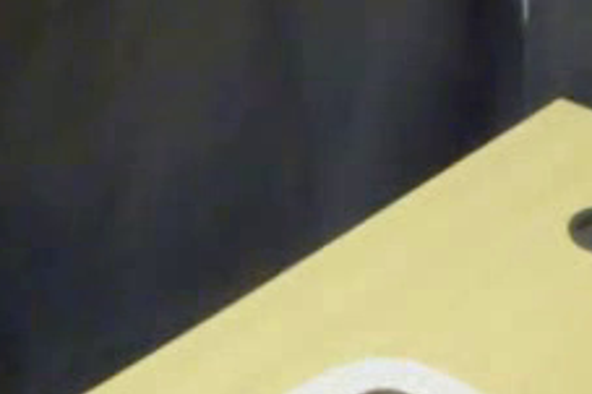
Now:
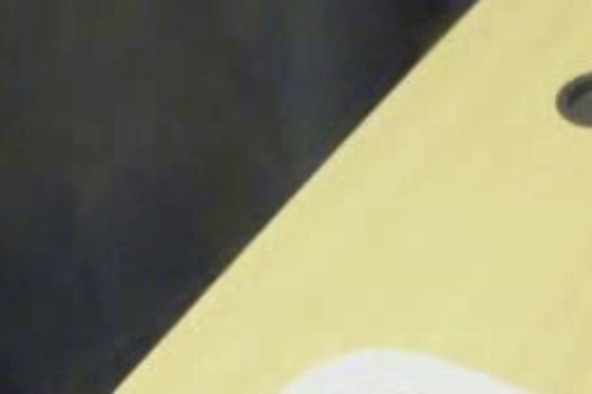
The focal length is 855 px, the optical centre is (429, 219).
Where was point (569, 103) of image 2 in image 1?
[578, 227]
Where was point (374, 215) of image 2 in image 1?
[388, 280]
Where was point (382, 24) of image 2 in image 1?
[434, 120]
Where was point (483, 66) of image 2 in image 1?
[512, 178]
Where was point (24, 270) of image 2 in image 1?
[58, 251]
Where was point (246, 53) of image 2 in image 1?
[309, 112]
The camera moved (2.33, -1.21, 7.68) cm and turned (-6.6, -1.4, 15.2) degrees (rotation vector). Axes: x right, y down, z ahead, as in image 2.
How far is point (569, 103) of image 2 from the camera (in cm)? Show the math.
Same point in image 1: (578, 227)
Lens distortion: too large to triangulate
Depth ≈ 52.6 cm
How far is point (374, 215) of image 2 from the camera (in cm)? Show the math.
Same point in image 1: (388, 280)
Lens distortion: too large to triangulate
Depth ≈ 50.4 cm
